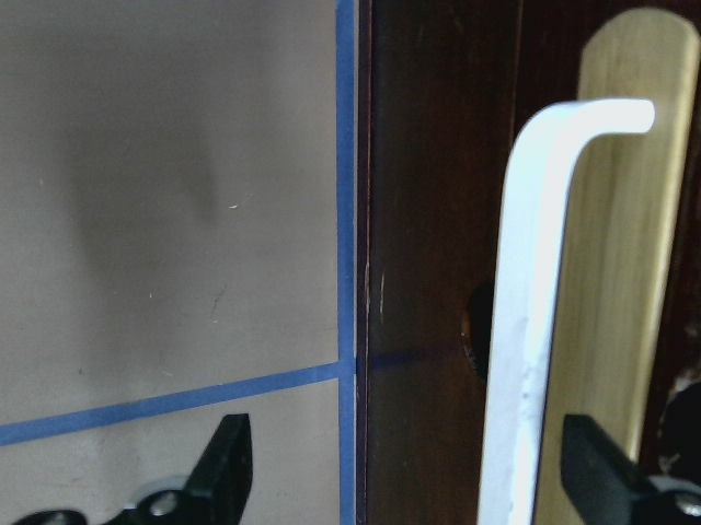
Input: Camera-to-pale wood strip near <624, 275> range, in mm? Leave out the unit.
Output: 126
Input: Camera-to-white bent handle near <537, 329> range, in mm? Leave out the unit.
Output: 129
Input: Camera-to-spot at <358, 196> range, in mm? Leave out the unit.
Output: 265
